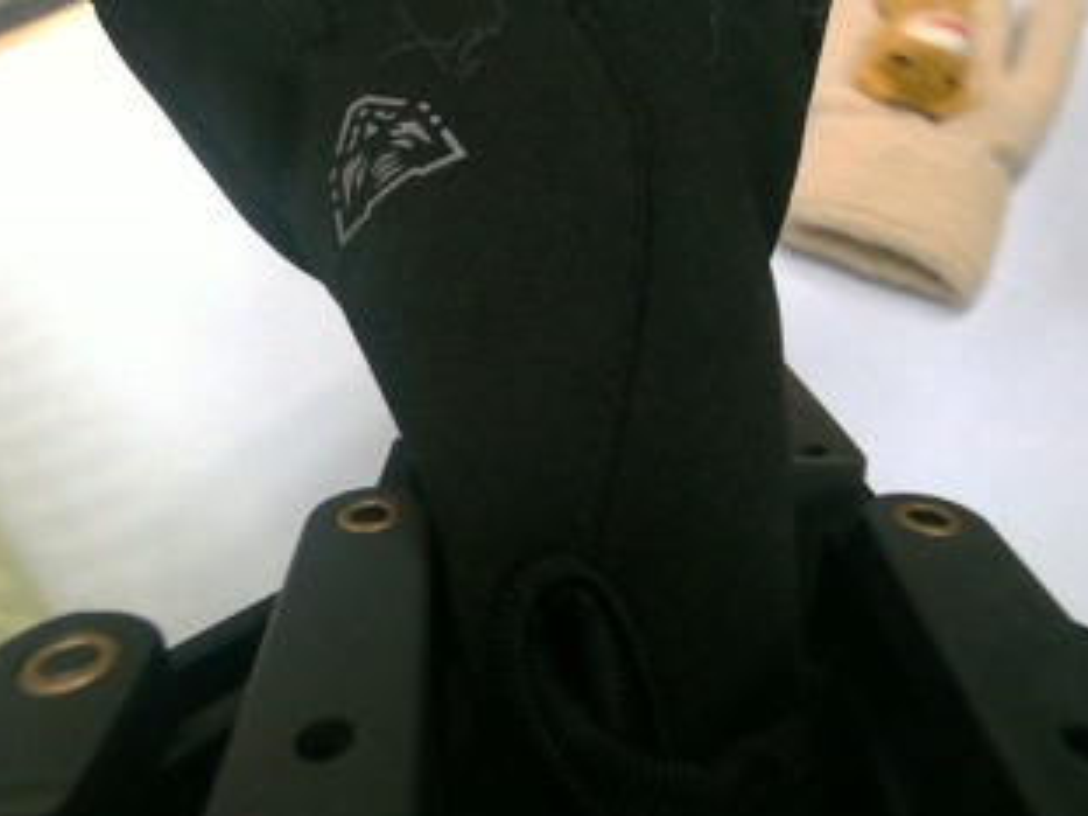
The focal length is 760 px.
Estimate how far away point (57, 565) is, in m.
0.21
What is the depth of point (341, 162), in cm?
8.1
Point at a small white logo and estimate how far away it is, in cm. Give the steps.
Pixel: (393, 148)
Edges: (331, 186), (436, 110)
Span in pixels = √((436 − 331)² + (186 − 110)²) = 130 px
Physical span ≈ 1.4 cm
Depth = focal length × physical span / span in pixels = 760 × 1.4 / 130 = 8.2 cm
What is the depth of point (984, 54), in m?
0.28
